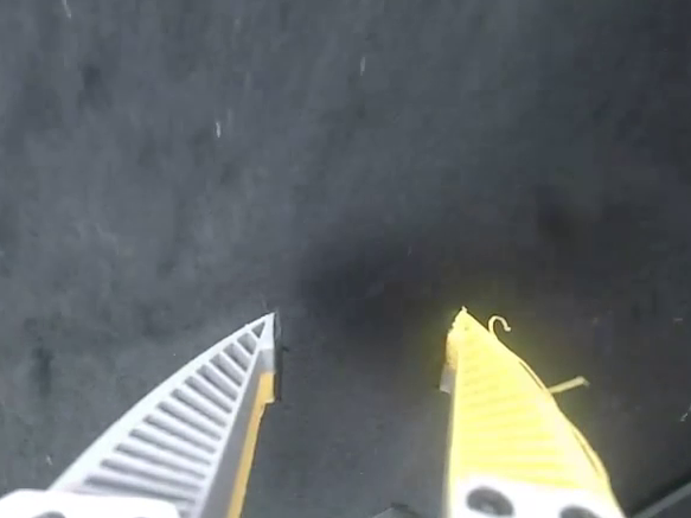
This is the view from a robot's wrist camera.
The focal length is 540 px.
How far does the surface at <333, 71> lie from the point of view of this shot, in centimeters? Approximately 11.4 centimeters
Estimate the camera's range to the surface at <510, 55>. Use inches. Approximately 4.5 inches
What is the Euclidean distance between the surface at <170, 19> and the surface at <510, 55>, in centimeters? Approximately 7.1 centimeters
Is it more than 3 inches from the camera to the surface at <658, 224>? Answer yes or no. Yes
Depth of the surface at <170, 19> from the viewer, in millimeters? Approximately 111 millimeters
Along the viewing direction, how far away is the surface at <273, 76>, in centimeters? Approximately 11.5 centimeters
